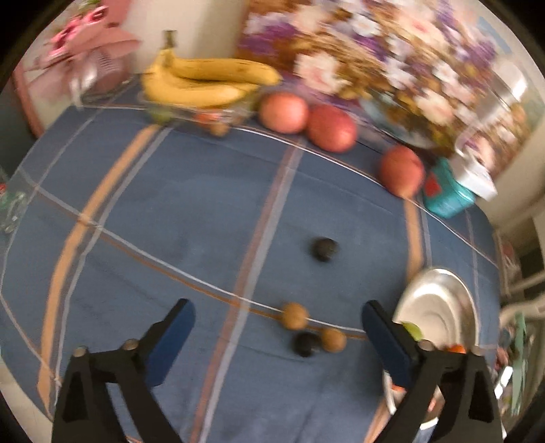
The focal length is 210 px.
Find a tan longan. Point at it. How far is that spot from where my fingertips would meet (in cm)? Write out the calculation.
Where the fingertips would meet: at (275, 293), depth ≈ 13.1 cm
Tan longan: at (294, 316), depth ≈ 18.0 cm
Ahead = object depth - fingertip depth = 18.0 - 13.1 = 4.9 cm
Right of the fingertips ≈ 1.7 cm
Down from the fingertips ≈ 3.5 cm
Total distance = √(ahead² + right² + down²) = √(4.9² + 1.7² + 3.5²) = 6.3 cm
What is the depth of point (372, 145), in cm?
32.5
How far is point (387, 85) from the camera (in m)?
0.226
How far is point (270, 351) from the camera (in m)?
0.180
